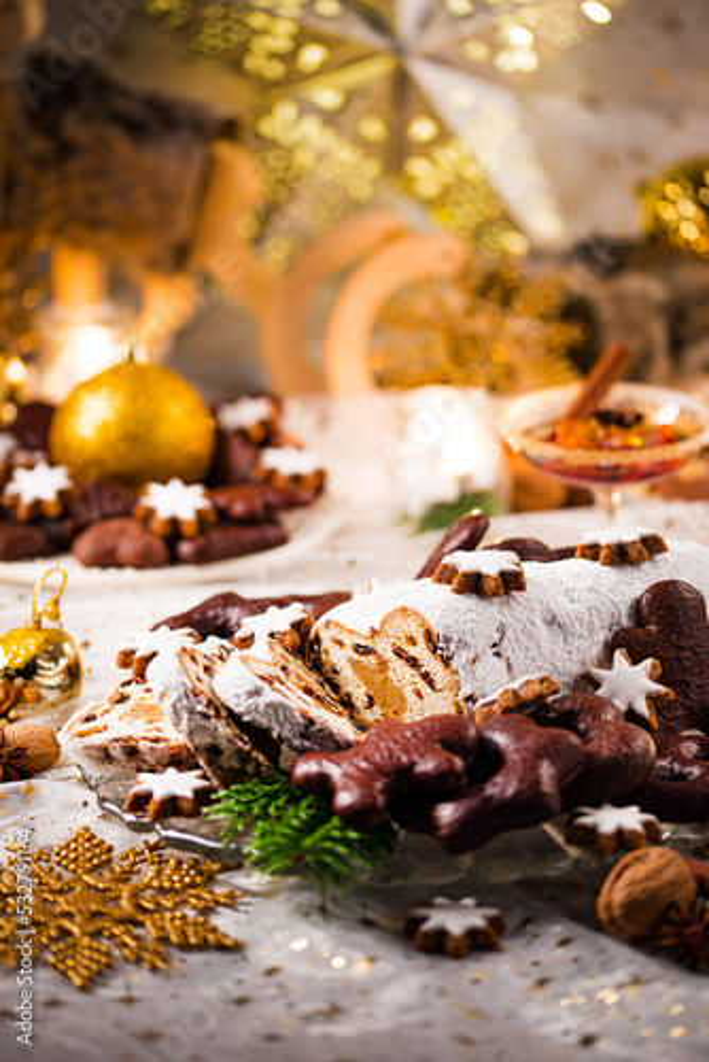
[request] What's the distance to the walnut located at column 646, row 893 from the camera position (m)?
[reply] 0.674 metres
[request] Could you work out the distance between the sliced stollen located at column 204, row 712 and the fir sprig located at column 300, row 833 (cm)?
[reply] 6.0 centimetres
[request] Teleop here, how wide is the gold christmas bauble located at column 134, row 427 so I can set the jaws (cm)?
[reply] 7.4 centimetres
